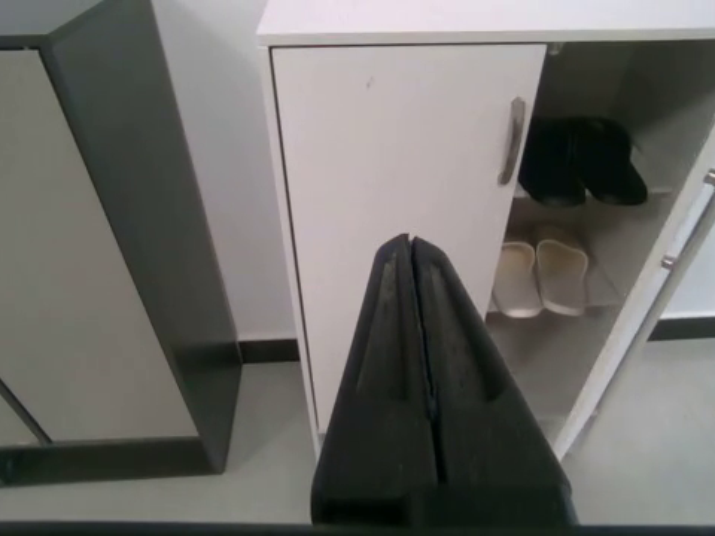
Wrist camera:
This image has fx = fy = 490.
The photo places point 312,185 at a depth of 0.507 m.
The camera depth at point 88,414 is 0.760 m.
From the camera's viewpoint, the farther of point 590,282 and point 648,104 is point 590,282.
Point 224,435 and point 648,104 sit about 0.873 m from each other.
